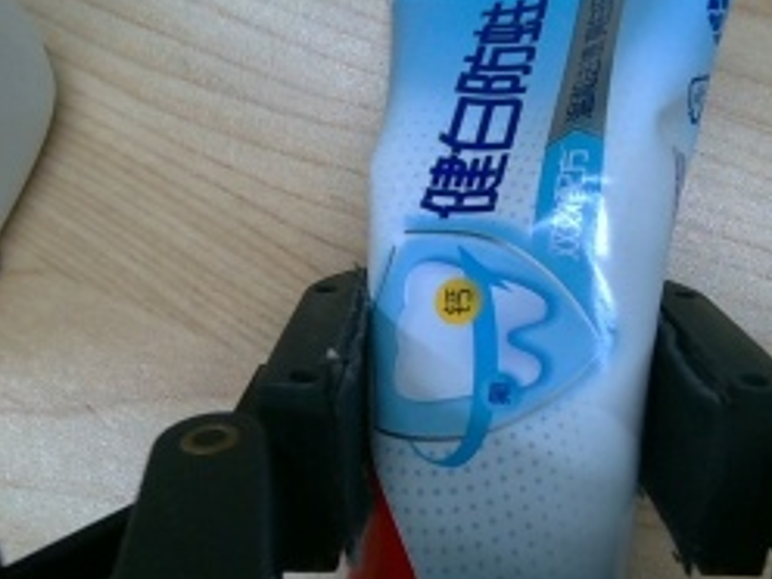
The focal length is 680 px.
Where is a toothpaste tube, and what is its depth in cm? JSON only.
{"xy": [558, 26], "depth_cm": 10.0}
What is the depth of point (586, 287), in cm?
7.4
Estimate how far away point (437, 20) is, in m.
0.093
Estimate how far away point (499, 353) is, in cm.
7.3
